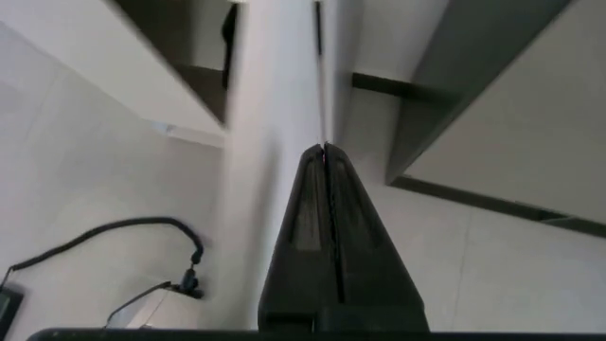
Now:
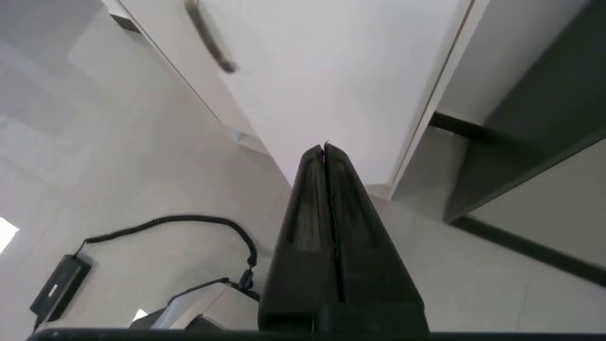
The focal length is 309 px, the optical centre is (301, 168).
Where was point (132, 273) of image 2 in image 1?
[72, 292]
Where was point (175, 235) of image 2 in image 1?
[114, 244]
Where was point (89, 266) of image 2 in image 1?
[21, 295]
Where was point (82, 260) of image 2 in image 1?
[11, 290]
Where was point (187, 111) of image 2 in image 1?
[104, 108]
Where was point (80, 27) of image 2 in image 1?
out of view
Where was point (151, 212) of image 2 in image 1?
[82, 224]
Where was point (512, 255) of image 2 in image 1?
[452, 205]
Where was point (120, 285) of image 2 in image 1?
[61, 307]
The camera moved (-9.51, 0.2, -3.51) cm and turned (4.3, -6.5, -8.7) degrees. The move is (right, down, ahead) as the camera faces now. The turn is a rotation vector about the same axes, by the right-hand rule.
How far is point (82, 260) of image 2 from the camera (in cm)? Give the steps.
Same point in image 1: (11, 290)
Lens distortion: small
Without the rotation = (11, 290) rotated by (-4.3, 6.5, 8.7) degrees = (49, 264)
Parallax in x = 49 - 82 = -33 px
Pixels from centre = 49 - 301 = -252 px
Depth = (focal length * move right - pixels from centre * move ahead) / parallax = (309 * (-9.51) - (-252) * (-3.51)) / (-33) = (-2938.59 - 884.52) / (-33) = -3823.11 / (-33) = 115.9 cm
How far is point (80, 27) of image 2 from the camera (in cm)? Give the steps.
Same point in image 1: out of view, so can't triangulate
Depth ~ 143.7 cm
